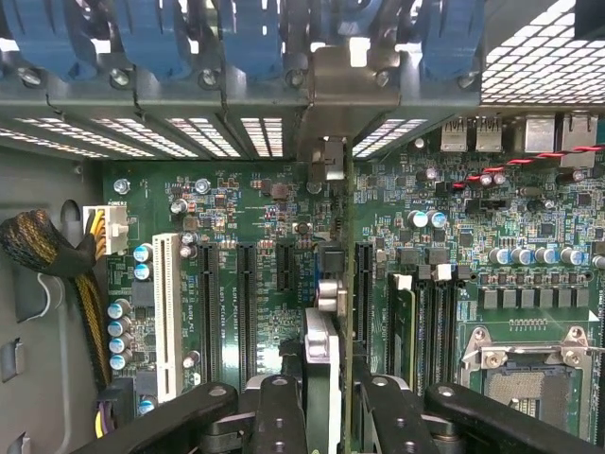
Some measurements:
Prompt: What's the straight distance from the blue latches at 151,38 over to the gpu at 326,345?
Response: About 3.9 in.

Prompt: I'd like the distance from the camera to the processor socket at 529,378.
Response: The camera is 8.2 in from the processor socket at 529,378.

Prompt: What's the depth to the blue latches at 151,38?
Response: Looks like 2.9 in.

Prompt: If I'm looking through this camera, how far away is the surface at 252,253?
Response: I'd say 7.7 in.

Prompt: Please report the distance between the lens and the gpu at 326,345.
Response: Approximately 4.9 in.

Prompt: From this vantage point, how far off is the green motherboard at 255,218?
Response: The green motherboard at 255,218 sits about 7.8 in away.

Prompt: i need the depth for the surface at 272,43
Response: It's about 3.0 in away.

